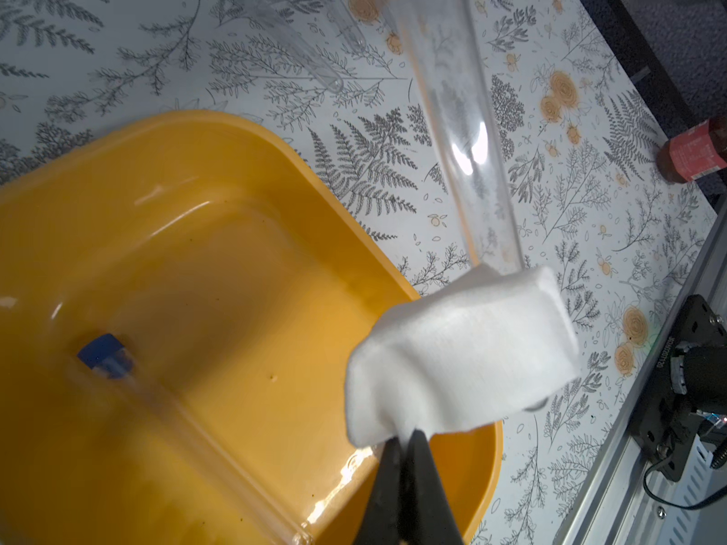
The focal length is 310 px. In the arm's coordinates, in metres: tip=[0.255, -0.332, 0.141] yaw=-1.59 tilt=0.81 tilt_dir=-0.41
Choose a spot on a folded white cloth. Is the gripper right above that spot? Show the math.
Folded white cloth: at (462, 358)
Going straight down, the gripper lands at: (334, 400)
Error right in the image ≈ 0.010 m
Error up in the image ≈ 0.024 m
Image right, in the arm's axes = (cos(yaw), sin(yaw)) = (cos(-1.59), sin(-1.59)) = (-0.019, -1.000)
Image up, in the arm's axes = (-sin(yaw), cos(yaw)) = (1.000, -0.019)
Move = error right * image right + error up * image up = 0.010 * (-0.019, -1.000) + 0.024 * (1.000, -0.019) = (0.024, -0.010) m
Target = tip + move = (0.255, -0.332) + (0.024, -0.010) = (0.279, -0.342) m
Length of the move = sqrt(0.024^2 + (-0.010)^2) = 0.026 m
Lined up (within 0.02 m)? 0.026 >= 0.02, so no
